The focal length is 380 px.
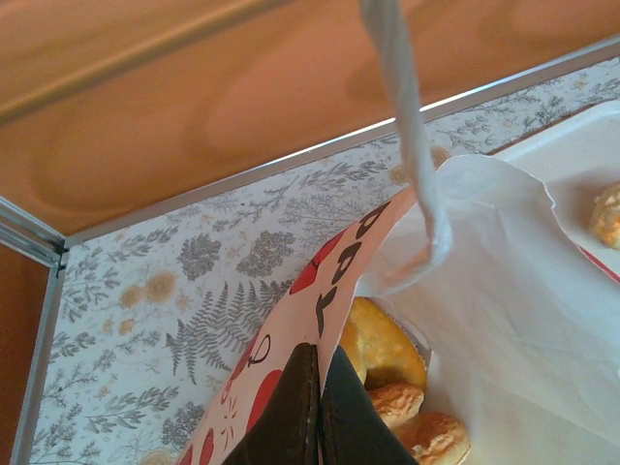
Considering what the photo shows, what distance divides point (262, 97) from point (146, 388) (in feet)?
1.150

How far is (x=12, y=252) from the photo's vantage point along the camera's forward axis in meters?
0.526

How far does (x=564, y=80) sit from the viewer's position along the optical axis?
0.444 metres

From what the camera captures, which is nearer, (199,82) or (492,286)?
(492,286)

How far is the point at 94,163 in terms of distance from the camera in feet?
1.581

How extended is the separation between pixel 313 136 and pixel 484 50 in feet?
0.773

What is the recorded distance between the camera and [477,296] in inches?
11.73

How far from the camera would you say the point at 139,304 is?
0.449 meters

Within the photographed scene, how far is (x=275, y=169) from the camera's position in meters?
0.506

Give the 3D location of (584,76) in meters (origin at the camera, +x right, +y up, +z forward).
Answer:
(0.322, 0.183, 0.439)

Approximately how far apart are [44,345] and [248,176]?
331 millimetres

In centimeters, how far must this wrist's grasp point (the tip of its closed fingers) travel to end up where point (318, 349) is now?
1.2

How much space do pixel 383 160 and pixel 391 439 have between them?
42.7 centimetres

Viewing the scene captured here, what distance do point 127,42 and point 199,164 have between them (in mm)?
176

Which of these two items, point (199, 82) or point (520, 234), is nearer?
point (520, 234)

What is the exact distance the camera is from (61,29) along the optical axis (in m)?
0.351

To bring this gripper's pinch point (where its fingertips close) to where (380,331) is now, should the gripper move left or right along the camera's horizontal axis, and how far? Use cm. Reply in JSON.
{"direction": "right", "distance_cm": 5.0}

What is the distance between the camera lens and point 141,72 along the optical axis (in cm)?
40.0

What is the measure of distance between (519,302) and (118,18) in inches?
17.05

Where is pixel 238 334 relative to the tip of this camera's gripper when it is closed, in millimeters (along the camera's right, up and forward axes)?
(-77, -75, 299)

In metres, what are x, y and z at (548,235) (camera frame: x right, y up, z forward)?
(0.187, -0.003, 0.294)

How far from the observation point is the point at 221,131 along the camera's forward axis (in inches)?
18.97

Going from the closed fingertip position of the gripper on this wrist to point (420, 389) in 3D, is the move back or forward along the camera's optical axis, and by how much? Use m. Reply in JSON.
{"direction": "forward", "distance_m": 0.182}

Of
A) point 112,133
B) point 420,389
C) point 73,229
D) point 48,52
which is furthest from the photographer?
point 73,229

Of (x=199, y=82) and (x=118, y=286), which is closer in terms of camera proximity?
(x=199, y=82)

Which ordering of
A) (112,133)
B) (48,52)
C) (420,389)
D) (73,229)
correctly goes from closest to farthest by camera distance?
(420,389) < (48,52) < (112,133) < (73,229)

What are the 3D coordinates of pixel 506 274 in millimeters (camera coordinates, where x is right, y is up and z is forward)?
(152, -34, 292)
